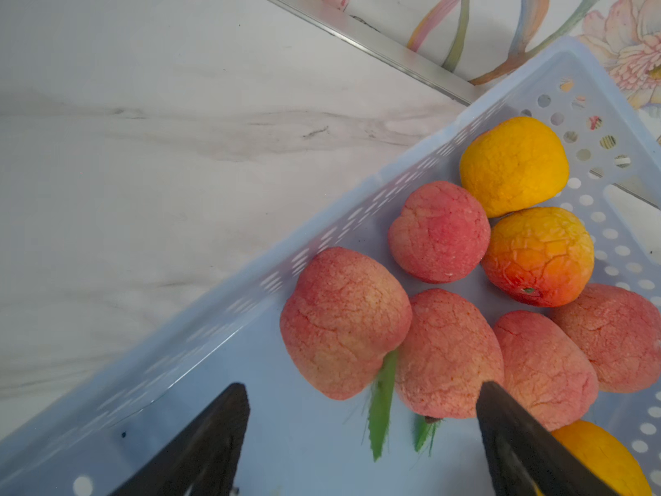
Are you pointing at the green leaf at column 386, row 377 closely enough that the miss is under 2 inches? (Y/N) Y
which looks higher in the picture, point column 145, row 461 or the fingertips the fingertips
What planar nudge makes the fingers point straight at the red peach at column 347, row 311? 0.3 inches to the left; 0.4 inches up
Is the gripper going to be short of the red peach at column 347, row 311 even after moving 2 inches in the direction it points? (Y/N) N
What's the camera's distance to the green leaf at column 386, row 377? 5.1 inches
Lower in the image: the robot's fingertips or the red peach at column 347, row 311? the robot's fingertips
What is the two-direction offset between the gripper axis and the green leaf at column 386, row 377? 0.4 inches to the right; 0.9 inches down
